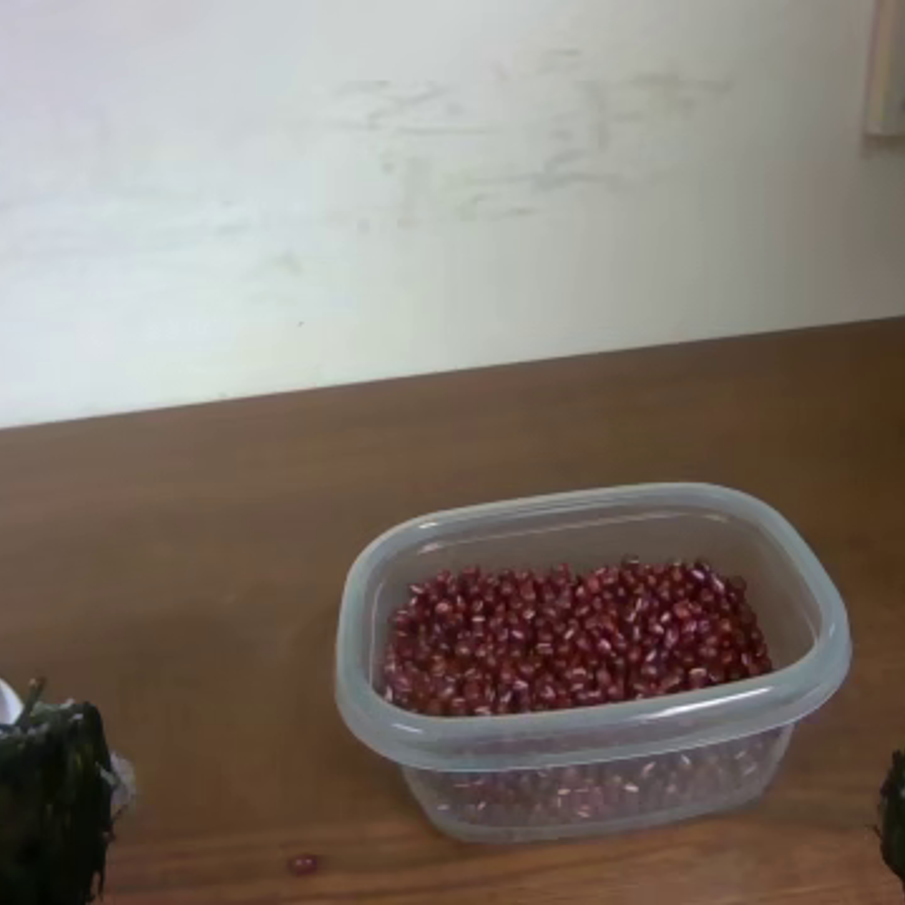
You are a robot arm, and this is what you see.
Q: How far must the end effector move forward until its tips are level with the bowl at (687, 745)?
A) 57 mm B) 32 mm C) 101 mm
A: C) 101 mm
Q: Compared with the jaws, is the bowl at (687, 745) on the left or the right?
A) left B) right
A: B) right
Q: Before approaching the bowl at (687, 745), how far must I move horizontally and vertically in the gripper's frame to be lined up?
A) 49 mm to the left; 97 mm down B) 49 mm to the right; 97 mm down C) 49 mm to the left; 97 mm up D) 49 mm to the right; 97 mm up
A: B) 49 mm to the right; 97 mm down
